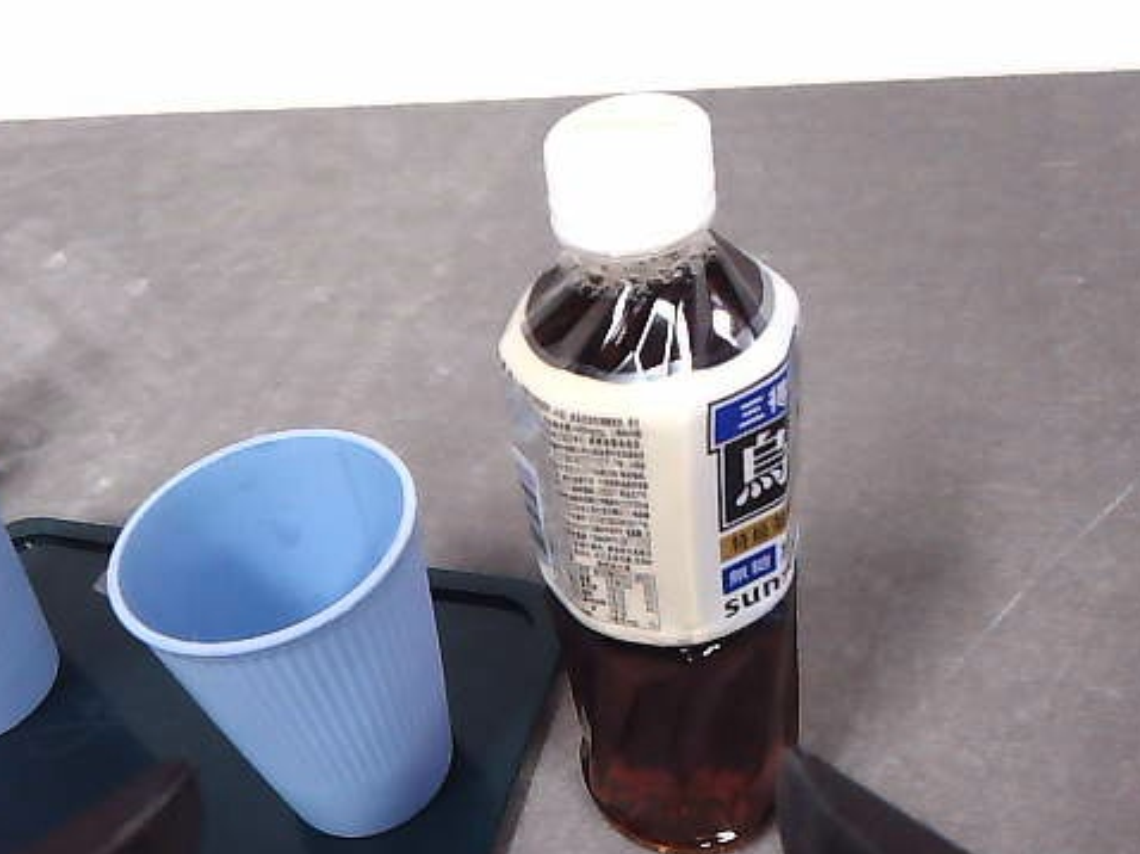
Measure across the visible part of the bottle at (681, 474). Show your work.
True span: about 5.6 cm
Opposite edges: (520, 473), (789, 475)
Span in pixels = sqrt((789 - 520)^2 + (475 - 473)^2) = 269 px
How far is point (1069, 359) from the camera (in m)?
0.432
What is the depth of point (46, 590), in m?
0.434
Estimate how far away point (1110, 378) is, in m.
0.420
